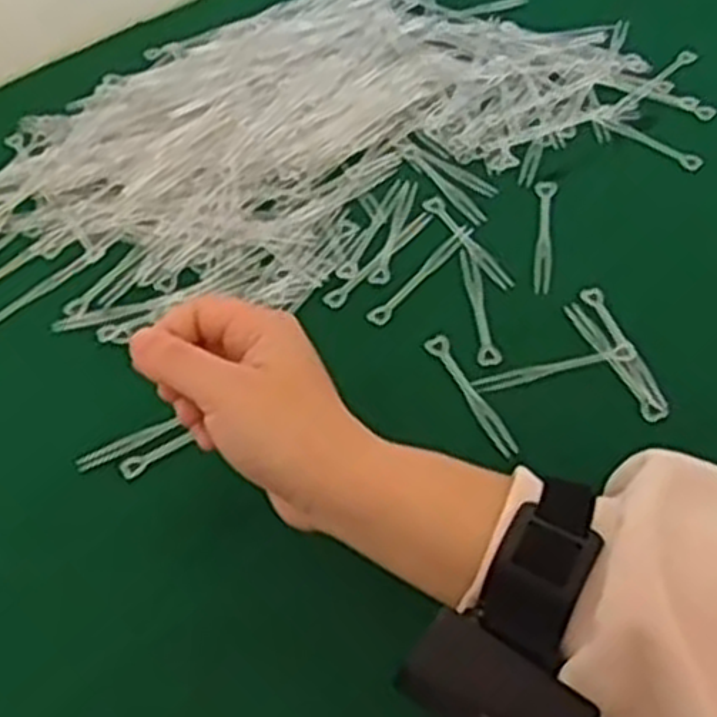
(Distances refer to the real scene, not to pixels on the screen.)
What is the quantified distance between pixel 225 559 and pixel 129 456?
2.92 inches

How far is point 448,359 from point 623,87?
24.3 centimetres

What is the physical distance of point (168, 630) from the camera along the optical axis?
0.520 m

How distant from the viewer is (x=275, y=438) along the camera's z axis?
43.7 centimetres

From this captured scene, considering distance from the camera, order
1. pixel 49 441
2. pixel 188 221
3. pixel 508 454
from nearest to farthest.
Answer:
pixel 508 454
pixel 49 441
pixel 188 221

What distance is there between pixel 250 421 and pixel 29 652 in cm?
16.9

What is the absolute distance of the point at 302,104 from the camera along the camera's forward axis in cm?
67.8

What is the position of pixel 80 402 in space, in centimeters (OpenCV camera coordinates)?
(-14.4, 2.3, 58.3)

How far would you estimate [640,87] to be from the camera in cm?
66.9

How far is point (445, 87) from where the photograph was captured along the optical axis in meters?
0.690

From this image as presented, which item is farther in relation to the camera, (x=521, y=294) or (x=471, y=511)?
(x=521, y=294)

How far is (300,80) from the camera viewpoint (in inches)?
27.25

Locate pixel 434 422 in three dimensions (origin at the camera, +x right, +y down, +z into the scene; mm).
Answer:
(38, 32, 536)

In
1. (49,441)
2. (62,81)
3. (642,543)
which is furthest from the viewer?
(62,81)

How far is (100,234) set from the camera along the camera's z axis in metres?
0.653

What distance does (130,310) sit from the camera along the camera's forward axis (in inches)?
24.31

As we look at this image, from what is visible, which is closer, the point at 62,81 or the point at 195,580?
the point at 195,580

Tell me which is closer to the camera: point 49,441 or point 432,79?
point 49,441

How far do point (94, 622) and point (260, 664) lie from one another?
79 millimetres

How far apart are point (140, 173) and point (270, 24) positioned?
0.157 meters

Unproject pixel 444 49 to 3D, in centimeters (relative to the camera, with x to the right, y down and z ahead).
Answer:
(5.8, -20.7, 71.0)

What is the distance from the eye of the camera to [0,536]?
54.1 centimetres

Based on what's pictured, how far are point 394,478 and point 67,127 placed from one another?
0.400m
